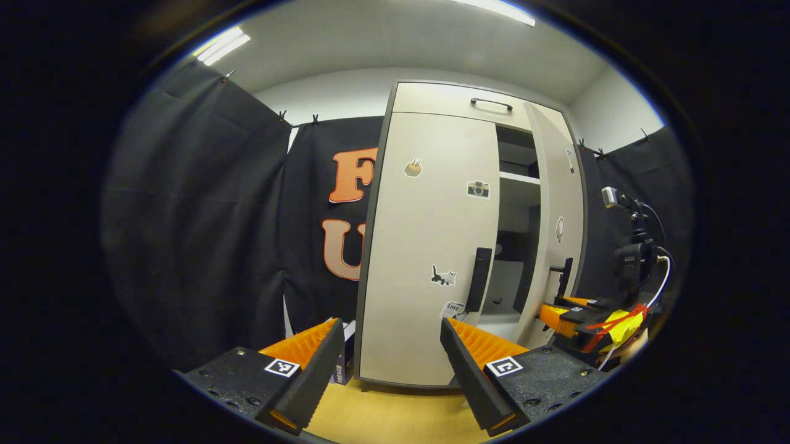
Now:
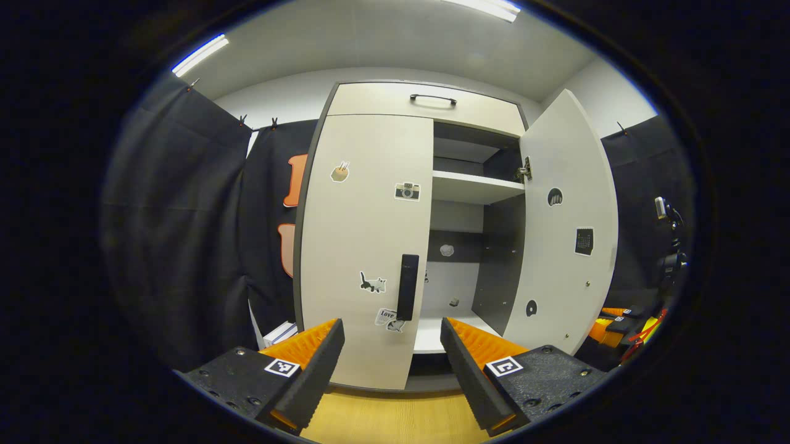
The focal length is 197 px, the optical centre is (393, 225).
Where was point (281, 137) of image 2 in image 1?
[324, 133]
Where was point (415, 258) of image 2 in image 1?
[488, 251]
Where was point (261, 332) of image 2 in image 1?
[293, 328]
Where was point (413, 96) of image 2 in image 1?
[474, 100]
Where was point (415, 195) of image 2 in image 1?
[485, 193]
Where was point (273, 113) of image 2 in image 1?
[313, 110]
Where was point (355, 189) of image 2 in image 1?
[429, 184]
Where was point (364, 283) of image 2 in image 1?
[435, 277]
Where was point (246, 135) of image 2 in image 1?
[286, 131]
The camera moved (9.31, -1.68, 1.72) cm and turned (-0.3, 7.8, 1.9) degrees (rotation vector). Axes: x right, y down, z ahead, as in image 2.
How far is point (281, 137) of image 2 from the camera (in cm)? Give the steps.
Same point in image 1: (324, 133)
Lens distortion: too large to triangulate
Estimated depth ≈ 90.7 cm
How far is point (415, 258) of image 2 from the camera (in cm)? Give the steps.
Same point in image 1: (488, 251)
Lens distortion: too large to triangulate
Estimated depth ≈ 34.1 cm
